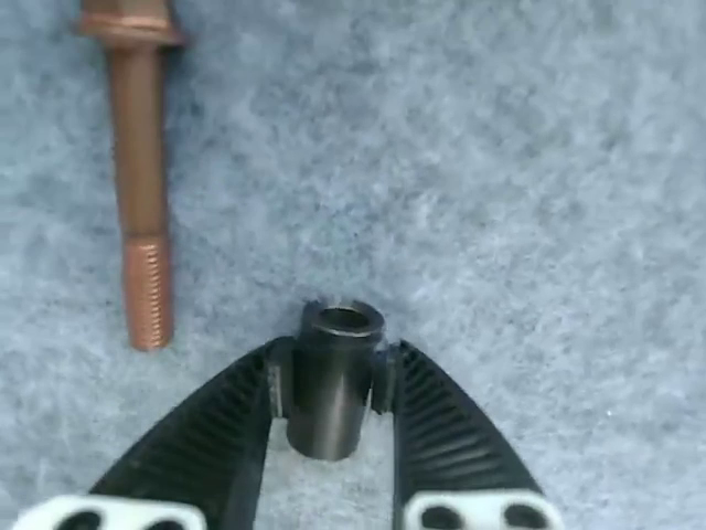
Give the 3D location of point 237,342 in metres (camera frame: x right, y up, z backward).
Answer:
(-0.026, -0.020, -0.120)

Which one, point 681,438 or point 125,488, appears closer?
point 125,488

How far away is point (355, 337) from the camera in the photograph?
10.3 centimetres

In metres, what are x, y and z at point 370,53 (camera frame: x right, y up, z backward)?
(0.005, 0.040, -0.097)

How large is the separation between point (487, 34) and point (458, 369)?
0.075m

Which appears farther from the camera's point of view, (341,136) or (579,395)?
(579,395)

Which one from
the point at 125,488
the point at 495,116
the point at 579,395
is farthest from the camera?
the point at 579,395

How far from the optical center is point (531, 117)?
0.101 meters

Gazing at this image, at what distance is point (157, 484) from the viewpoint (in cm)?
8.0

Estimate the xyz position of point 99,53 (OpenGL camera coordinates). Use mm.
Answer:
(-47, 40, -97)

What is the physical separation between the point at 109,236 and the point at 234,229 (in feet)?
0.090

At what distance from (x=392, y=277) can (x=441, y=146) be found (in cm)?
3.1

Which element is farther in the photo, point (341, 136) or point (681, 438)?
point (681, 438)

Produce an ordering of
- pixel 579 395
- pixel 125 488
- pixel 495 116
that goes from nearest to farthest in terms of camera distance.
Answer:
1. pixel 125 488
2. pixel 495 116
3. pixel 579 395

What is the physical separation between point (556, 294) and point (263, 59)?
8.2 cm

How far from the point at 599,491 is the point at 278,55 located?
138 mm

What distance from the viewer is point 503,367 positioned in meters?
0.124

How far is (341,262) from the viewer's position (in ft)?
0.370

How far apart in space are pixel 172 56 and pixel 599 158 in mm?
88

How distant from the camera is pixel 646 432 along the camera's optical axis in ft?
0.430

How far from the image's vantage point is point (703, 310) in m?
0.118

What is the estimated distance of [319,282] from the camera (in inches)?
4.52

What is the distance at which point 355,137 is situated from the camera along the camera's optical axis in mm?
103
